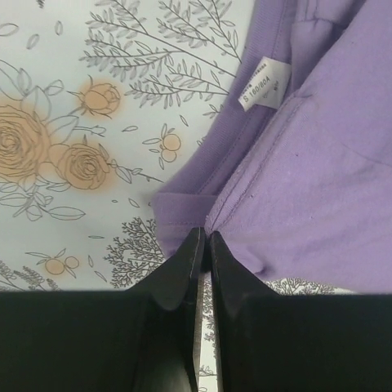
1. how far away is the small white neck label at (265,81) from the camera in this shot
170 millimetres.
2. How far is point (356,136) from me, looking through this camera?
181 millimetres.
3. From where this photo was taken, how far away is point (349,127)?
179 millimetres.
